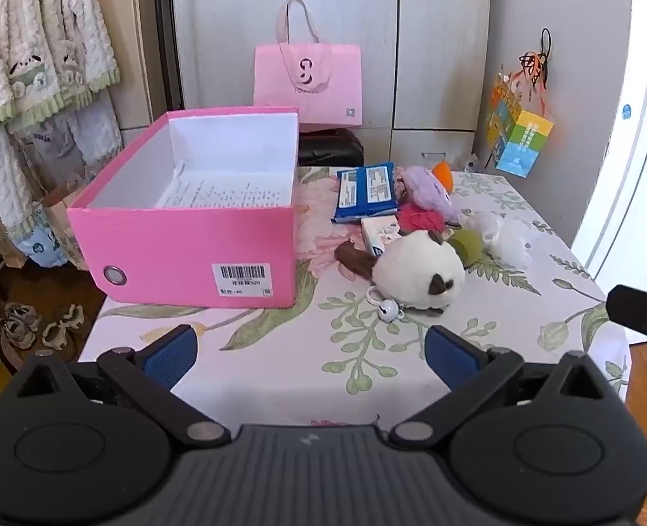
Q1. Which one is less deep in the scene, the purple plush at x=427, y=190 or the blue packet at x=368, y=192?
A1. The purple plush, it seems.

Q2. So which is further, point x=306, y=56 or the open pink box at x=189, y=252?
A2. Point x=306, y=56, by depth.

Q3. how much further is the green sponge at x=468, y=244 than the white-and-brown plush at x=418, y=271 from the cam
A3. Approximately 7.3 centimeters.

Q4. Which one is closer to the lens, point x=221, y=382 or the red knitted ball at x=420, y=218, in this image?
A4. Looks like point x=221, y=382.

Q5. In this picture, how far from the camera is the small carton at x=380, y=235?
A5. Its depth is about 39.0 centimeters.

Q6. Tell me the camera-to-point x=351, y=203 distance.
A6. I'd estimate 44.5 centimeters.

